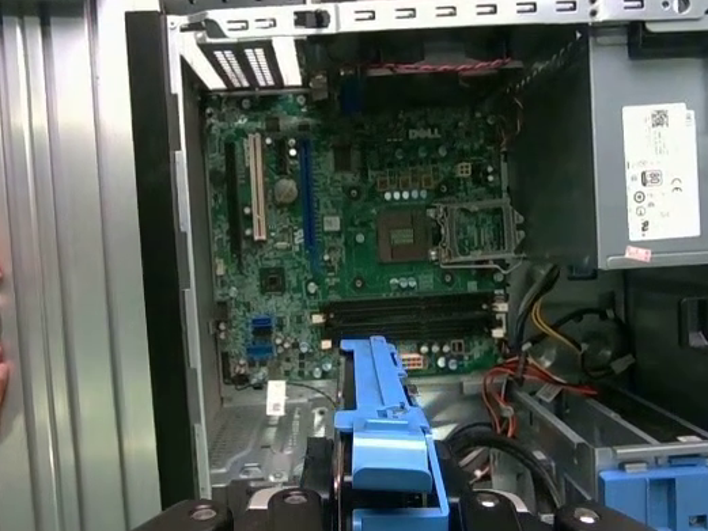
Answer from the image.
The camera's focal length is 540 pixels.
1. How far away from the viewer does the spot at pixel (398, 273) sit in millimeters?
449
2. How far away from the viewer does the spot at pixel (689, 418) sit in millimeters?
387
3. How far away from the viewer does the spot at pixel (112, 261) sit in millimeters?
455
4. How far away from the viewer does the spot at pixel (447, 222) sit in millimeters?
446
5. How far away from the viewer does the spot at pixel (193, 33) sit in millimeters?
307
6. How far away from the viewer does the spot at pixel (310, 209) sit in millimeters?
436
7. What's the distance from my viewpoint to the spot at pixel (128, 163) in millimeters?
450
